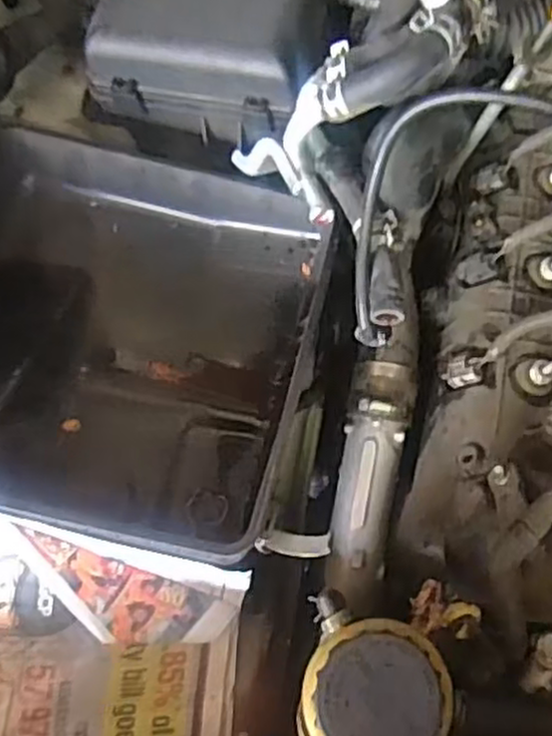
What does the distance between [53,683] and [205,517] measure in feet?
0.515

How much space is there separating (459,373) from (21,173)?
1.390 feet

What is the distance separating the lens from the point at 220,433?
0.629 meters

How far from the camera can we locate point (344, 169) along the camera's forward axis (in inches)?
22.62

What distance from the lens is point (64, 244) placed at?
72.5cm

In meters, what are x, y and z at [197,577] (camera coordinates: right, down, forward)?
(-0.055, 0.156, 0.559)

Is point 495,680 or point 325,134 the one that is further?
point 325,134

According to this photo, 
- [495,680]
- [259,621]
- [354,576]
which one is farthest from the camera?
[259,621]

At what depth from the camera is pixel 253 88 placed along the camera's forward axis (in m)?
0.610

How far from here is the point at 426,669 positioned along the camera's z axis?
371 mm

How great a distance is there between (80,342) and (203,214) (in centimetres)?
15.5

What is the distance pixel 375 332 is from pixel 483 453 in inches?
4.81

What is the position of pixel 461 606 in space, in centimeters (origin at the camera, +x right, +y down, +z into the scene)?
(15.0, 19.2, 58.0)

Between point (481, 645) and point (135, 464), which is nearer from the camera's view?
point (481, 645)

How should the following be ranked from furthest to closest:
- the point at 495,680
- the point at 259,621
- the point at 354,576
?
1. the point at 259,621
2. the point at 354,576
3. the point at 495,680

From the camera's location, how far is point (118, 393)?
2.038 ft

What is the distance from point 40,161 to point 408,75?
35.5 cm

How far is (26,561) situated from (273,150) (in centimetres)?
33.5

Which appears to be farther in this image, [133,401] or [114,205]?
[114,205]

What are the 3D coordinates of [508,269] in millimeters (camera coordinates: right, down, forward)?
(197, -83, 606)

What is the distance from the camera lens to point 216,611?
0.564 meters

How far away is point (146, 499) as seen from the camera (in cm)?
60.2

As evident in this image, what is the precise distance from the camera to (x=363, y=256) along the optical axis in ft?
1.767
